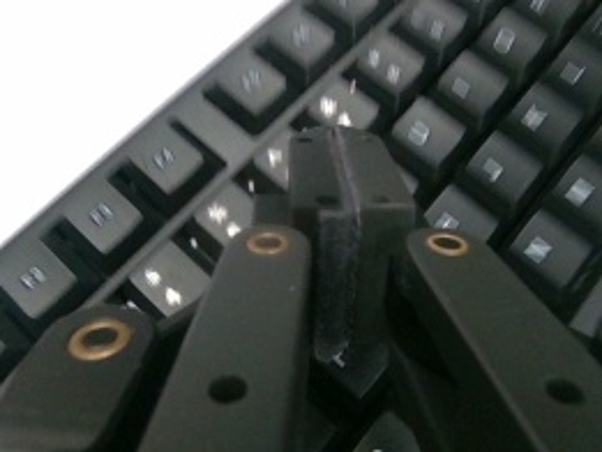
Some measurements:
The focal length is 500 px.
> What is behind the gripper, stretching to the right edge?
It is a black computer keyboard.
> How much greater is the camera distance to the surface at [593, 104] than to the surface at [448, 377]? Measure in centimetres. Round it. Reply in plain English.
Just about 5 cm.
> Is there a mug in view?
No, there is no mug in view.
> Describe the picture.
A dark robot gripper with brass-coloured rings at its joints is held over a black keyboard on a white surface.
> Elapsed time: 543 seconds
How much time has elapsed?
543 seconds
